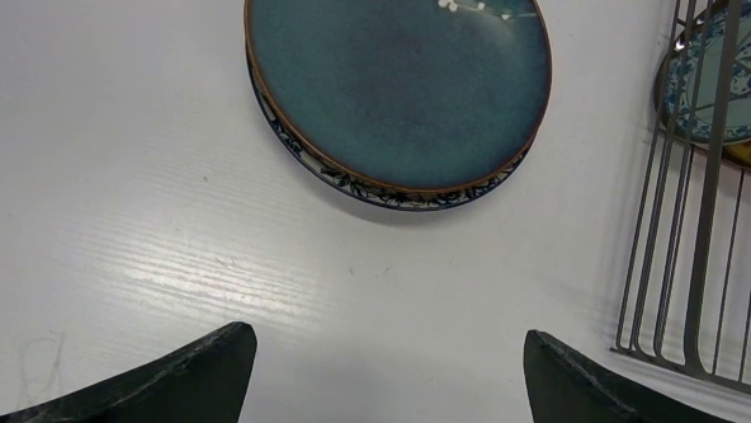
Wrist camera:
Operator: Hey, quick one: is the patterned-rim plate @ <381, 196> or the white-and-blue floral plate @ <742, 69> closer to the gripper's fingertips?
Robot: The patterned-rim plate
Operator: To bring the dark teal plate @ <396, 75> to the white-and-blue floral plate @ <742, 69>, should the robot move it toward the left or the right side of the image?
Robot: Right
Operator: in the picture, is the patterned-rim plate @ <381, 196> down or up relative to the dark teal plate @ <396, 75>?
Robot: Down
